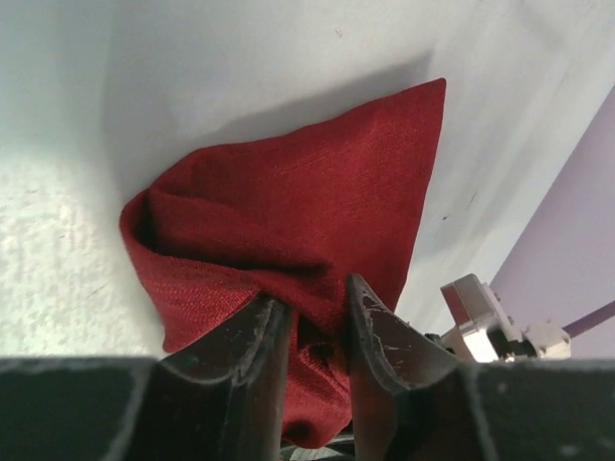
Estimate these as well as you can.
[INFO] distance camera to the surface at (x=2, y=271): 13.1 cm.
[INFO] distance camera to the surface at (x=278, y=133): 17.9 cm.
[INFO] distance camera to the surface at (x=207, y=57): 13.8 cm.
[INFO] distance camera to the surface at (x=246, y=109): 16.1 cm.
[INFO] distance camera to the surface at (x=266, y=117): 17.0 cm.
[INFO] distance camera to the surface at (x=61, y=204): 13.2 cm.
